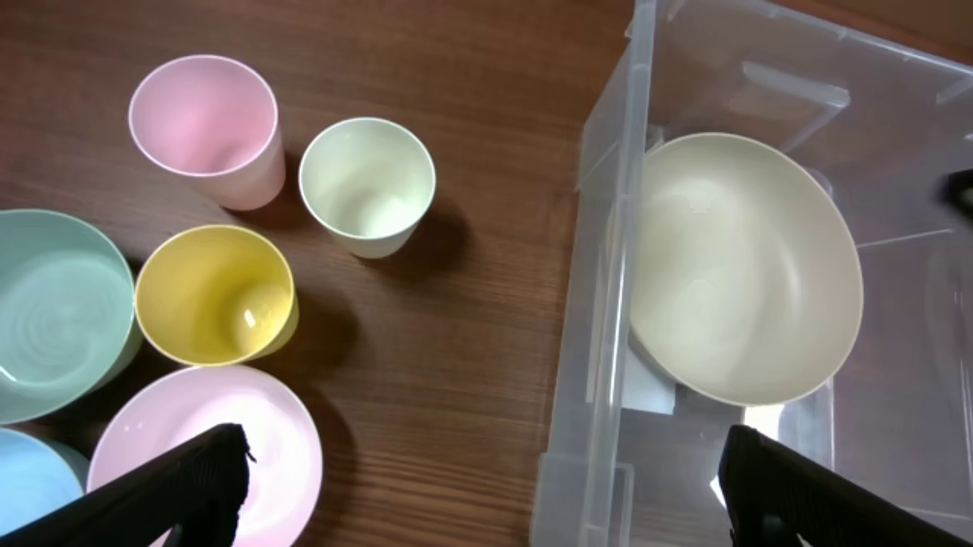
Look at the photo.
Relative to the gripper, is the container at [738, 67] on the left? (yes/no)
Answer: No.
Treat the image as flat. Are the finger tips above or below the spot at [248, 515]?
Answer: Above.
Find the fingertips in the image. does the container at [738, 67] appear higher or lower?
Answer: Higher.
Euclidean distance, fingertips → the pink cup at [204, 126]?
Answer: 33.1 cm.
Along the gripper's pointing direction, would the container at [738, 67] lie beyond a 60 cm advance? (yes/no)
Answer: No.
